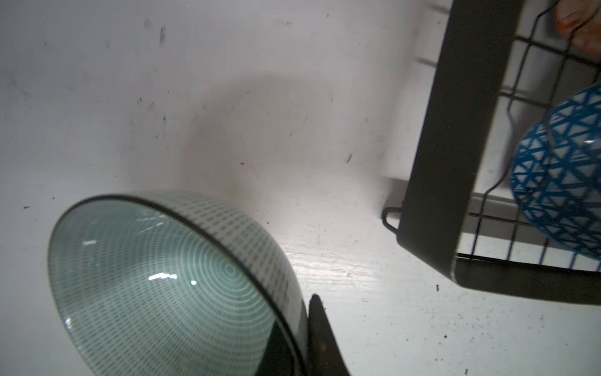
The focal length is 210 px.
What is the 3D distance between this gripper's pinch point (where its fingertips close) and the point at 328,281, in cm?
10.0

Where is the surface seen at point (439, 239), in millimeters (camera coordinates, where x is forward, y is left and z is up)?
(125, -83, -31)

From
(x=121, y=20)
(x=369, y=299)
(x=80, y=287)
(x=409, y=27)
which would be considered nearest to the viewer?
(x=80, y=287)

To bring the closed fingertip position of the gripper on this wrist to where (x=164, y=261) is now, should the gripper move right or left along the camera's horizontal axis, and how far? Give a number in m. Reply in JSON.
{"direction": "left", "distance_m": 0.075}

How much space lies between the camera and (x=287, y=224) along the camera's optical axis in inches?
6.82

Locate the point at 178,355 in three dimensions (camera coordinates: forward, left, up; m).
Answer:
(0.114, 0.065, -0.087)

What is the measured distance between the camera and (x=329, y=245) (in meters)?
0.18

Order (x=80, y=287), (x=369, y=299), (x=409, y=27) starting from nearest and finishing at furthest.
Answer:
1. (x=80, y=287)
2. (x=409, y=27)
3. (x=369, y=299)

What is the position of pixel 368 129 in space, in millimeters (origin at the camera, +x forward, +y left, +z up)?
(171, -56, 41)

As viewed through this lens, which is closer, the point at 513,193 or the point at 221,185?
the point at 221,185

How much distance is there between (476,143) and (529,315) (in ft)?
0.78

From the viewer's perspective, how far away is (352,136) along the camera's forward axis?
0.558 ft

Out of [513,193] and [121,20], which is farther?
[513,193]

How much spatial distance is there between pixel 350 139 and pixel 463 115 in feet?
0.24

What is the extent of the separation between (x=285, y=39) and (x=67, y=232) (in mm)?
159

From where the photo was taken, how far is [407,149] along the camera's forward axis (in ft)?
0.58

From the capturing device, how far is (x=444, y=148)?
0.436ft

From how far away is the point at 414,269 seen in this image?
196 millimetres

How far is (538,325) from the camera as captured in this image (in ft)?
0.74

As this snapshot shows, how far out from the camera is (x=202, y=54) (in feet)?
0.49

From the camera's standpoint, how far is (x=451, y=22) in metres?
0.14

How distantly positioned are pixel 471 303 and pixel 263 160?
24.2cm

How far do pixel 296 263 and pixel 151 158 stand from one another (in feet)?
0.44

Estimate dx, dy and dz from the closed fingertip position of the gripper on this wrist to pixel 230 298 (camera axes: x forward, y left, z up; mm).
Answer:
(32, 40, -13)

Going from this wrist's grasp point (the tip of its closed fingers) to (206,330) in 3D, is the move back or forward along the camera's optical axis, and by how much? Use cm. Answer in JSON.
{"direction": "forward", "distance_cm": 2.7}

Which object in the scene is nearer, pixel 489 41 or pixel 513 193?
pixel 489 41

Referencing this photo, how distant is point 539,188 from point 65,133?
0.36m
